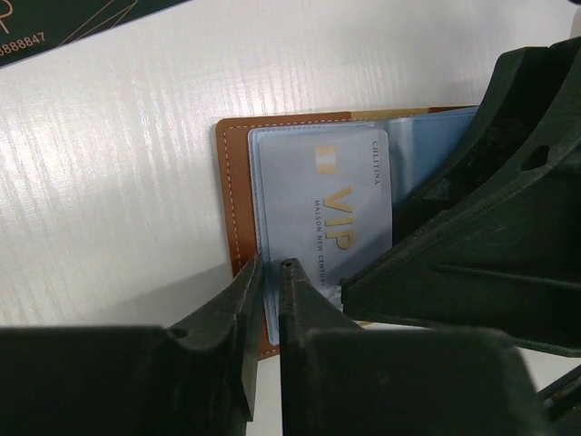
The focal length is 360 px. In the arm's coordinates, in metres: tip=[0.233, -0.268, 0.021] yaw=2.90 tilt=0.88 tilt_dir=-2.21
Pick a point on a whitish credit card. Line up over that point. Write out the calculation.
Whitish credit card: pixel (321, 185)
Going straight down, the gripper lands at: (276, 266)
Error right in the image ≈ 0.019 m
Error up in the image ≈ 0.033 m
Image right, in the arm's axes = (cos(yaw), sin(yaw)) = (cos(2.90), sin(2.90)) = (-0.971, 0.239)
Image up, in the arm's axes = (-sin(yaw), cos(yaw)) = (-0.239, -0.971)
Move = error right × image right + error up × image up = 0.019 × (-0.971, 0.239) + 0.033 × (-0.239, -0.971) = (-0.026, -0.028) m
Target = tip + move = (0.233, -0.268) + (-0.026, -0.028) = (0.207, -0.296) m
Length of the move = √((-0.026)² + (-0.028)²) = 0.038 m
Lined up before moving (within 0.02 m)? 0.038 ≥ 0.02, so no
